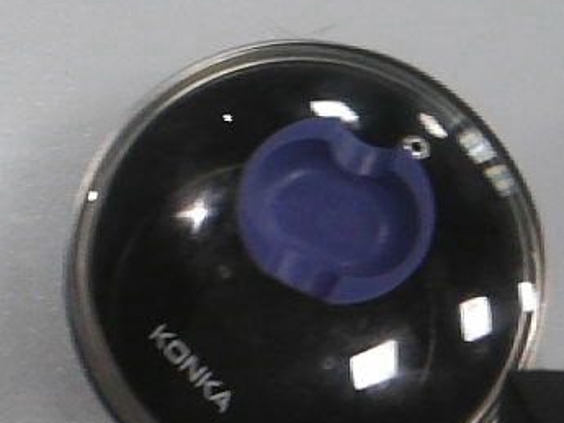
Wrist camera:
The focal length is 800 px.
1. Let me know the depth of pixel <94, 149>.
380 millimetres
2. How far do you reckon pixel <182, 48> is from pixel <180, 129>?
122 millimetres
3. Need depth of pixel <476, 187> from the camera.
299 millimetres
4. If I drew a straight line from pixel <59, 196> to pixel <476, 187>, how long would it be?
188 millimetres
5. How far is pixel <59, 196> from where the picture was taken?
370 millimetres
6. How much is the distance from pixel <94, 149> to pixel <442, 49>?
185 millimetres
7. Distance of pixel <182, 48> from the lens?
404 millimetres
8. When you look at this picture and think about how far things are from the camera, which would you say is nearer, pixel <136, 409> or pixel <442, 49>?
pixel <136, 409>
